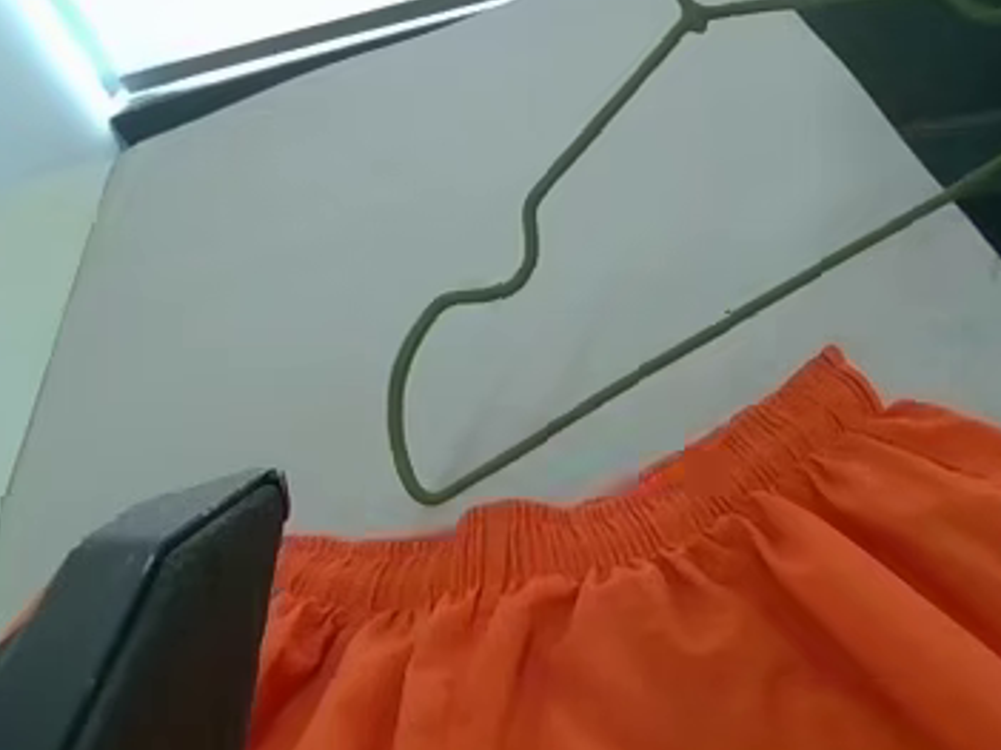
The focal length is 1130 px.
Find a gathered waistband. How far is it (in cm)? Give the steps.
Location: (511, 543)
Opposite edges: (319, 601), (878, 403)
Apparent size = sqrt((878 - 319)**2 + (601 - 403)**2) = 593 px
Physical size ~ 17.4 cm
Depth = focal length * physical size / apparent size = 1130 * 17.4 / 593 = 33.2 cm
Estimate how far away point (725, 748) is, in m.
0.259
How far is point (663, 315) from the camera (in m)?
0.407
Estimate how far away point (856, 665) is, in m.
0.261
